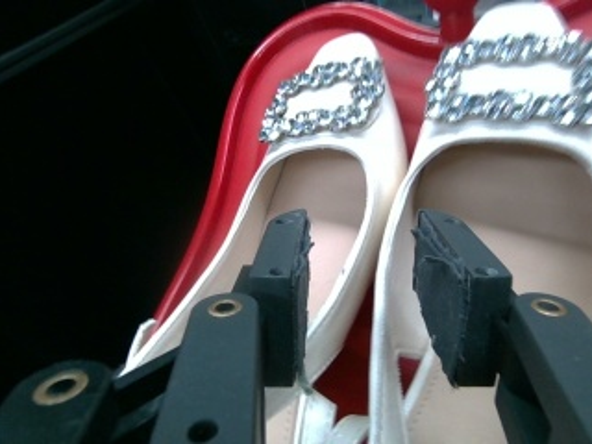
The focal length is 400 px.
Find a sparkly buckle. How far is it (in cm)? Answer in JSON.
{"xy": [352, 115], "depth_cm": 16.8}
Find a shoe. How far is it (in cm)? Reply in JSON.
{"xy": [517, 167], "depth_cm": 16.4}
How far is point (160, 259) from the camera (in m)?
1.128
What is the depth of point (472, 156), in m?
0.169
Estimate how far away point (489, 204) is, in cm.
16.9
